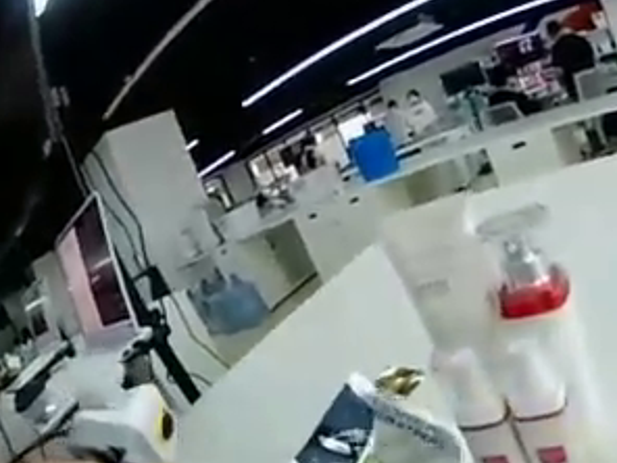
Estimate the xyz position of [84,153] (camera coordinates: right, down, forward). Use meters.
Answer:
(-2.576, -0.898, 4.416)

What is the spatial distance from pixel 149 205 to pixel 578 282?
446.2cm

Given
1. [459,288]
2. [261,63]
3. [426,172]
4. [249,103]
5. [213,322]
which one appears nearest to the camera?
[459,288]

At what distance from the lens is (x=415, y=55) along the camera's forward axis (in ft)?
16.870

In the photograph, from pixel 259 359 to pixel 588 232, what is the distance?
1.827 feet

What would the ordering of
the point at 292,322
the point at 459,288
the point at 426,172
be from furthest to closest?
the point at 426,172 → the point at 292,322 → the point at 459,288

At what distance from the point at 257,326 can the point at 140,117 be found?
2.853m

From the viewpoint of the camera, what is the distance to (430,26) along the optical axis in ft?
15.922

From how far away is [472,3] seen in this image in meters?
4.616

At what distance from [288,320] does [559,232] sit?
51.8 cm

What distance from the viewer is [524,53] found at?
4154mm

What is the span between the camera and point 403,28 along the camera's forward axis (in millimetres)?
4927

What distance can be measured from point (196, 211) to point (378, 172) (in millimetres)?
2022

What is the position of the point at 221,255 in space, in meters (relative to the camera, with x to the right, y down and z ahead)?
(-0.813, 0.205, 4.032)

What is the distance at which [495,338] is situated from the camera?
0.683ft

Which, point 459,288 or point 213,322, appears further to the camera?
point 213,322

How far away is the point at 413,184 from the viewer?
309.2cm

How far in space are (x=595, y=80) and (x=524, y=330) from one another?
12.095 feet

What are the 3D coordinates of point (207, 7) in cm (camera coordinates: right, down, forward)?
(-97.6, -186.5, 331.9)

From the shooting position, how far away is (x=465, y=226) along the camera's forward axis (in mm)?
220

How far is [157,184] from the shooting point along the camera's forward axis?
14.829 feet
